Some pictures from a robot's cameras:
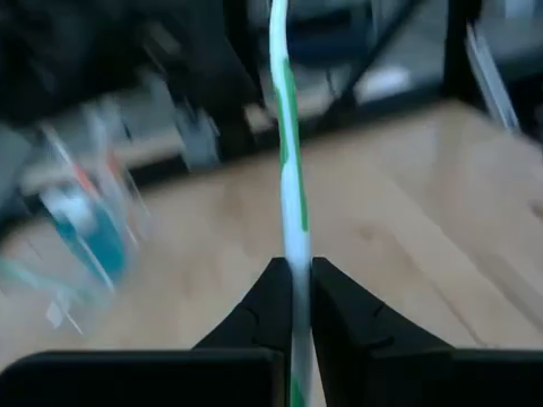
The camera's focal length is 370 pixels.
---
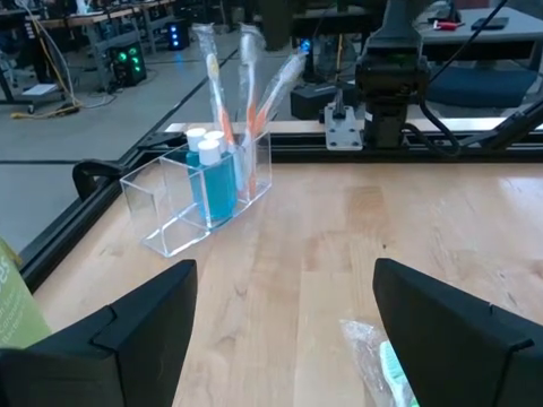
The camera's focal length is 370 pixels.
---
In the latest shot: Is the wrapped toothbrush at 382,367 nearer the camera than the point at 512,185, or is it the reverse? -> the wrapped toothbrush at 382,367
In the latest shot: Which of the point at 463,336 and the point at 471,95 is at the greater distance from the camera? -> the point at 471,95
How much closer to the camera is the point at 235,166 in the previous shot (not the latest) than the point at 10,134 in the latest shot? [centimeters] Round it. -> 264 cm
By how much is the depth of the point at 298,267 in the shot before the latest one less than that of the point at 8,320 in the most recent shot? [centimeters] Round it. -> 8 cm
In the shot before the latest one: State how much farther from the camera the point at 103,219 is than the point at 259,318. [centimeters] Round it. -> 33 cm
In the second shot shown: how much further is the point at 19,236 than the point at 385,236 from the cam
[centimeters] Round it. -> 146 cm
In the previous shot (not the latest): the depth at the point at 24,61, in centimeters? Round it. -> 23 cm
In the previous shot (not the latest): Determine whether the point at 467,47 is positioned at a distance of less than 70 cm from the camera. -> yes
